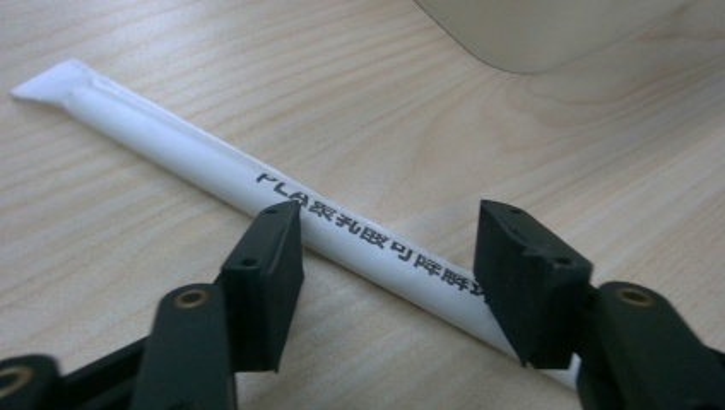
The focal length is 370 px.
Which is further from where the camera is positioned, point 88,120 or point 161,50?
point 161,50

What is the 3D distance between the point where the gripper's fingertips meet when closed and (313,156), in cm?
3.9

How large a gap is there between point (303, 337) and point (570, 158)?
115 mm

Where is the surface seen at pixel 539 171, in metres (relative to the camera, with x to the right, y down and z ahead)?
(0.064, -0.012, 0.135)

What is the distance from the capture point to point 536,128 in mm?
143

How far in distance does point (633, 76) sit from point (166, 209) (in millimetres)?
195

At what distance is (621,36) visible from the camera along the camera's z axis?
16.9 centimetres

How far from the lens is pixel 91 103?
0.123m

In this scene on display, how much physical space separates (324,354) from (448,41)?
13.5 cm

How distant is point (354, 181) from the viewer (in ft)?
0.412

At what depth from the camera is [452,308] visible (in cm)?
10.2

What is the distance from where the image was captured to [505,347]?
10.2 cm

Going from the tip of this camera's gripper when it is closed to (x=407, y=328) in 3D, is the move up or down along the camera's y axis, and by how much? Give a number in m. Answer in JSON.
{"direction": "down", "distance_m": 0.028}

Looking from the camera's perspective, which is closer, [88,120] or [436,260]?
[436,260]

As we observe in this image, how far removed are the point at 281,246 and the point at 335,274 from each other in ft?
0.128

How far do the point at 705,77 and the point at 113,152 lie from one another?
0.244 metres

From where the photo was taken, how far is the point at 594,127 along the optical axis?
146 millimetres

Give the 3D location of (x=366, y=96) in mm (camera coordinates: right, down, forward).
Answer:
(2, -42, 142)

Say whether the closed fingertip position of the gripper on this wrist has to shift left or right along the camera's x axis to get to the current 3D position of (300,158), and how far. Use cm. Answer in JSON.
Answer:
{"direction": "left", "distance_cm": 3.1}

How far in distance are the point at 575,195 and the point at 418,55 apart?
83 millimetres

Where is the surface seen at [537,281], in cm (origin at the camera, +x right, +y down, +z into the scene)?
(3.3, 1.4, 6.9)

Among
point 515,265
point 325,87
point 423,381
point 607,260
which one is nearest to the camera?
point 515,265

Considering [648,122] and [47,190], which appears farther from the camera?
[648,122]

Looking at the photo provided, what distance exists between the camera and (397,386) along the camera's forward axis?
100mm

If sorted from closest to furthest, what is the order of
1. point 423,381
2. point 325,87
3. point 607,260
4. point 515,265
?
point 515,265 < point 423,381 < point 607,260 < point 325,87

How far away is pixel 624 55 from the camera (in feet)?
0.548

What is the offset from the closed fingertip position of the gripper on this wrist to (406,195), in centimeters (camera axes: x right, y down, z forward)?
(0.5, -1.1, 1.1)
